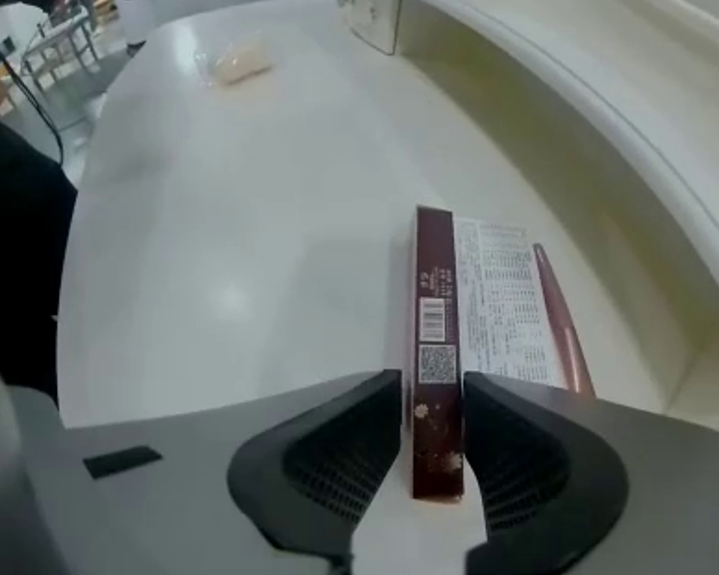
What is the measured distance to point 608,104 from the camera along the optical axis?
2.72 inches

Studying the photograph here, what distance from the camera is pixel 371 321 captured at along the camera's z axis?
0.14 m

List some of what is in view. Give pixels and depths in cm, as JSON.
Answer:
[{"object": "white printed label", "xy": [495, 297], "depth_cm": 12.6}]

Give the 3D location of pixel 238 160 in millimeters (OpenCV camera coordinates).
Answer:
(-86, -82, 180)

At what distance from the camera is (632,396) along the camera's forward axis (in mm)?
108

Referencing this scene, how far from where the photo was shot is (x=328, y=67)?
0.744ft

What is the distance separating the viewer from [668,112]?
0.08 m

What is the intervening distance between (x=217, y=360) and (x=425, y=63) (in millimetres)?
308

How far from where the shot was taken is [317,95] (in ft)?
0.68

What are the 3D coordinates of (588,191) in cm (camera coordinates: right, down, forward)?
(17.4, -6.9, 15.9)

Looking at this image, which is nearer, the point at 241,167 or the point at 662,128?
the point at 662,128

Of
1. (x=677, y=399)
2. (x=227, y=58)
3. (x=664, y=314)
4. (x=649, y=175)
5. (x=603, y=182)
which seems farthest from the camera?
(x=227, y=58)

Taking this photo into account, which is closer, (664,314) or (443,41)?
(664,314)

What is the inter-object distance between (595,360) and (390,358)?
0.368 ft

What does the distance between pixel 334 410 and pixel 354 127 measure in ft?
0.61

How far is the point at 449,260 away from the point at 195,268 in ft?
0.44

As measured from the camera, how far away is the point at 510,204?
0.520 ft

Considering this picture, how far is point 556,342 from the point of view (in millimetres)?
120
